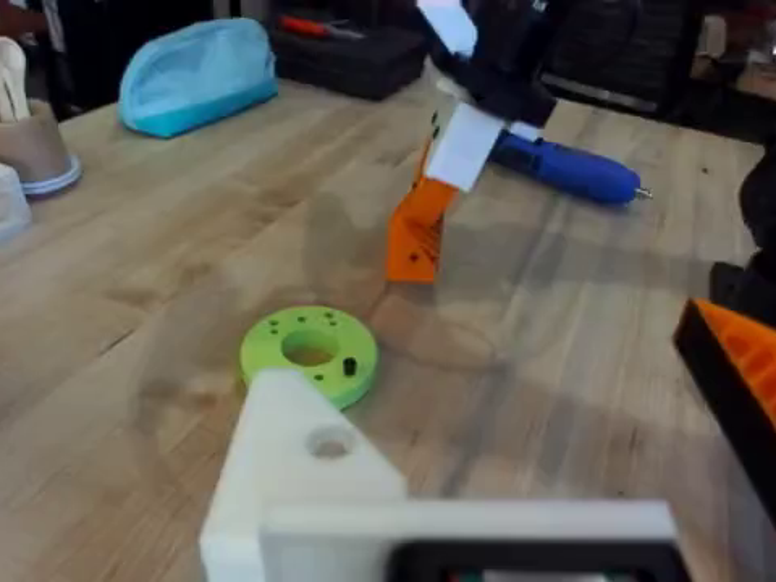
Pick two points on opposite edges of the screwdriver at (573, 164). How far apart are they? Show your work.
Real size ~ 4.8 cm
Edges: (565, 193), (578, 148)
Apparent size = sqrt((578 - 565)**2 + (193 - 148)**2) = 47 px
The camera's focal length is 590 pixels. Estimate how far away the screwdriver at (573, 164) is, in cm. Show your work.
Depth = focal length * real size / apparent size = 590 * 4.8 / 47 = 60.3 cm
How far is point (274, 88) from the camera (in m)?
0.77
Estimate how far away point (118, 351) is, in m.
0.39
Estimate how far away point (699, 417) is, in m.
0.40
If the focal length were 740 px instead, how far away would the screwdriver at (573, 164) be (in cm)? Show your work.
Depth = focal length * real size / apparent size = 740 * 4.8 / 47 = 75.6 cm
